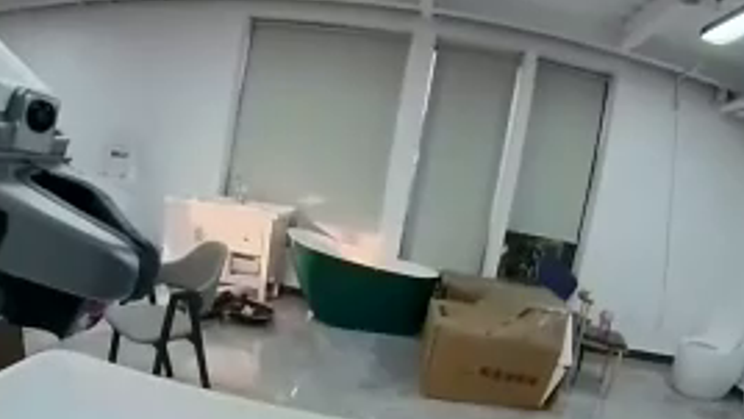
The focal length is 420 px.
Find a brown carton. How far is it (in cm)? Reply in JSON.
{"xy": [495, 345], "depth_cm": 235.8}
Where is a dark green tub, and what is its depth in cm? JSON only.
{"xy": [370, 281], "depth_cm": 330.6}
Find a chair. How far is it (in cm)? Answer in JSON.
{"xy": [181, 303], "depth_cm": 168.7}
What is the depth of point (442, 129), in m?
3.824
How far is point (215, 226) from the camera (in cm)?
344.2
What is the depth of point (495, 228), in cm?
388.5
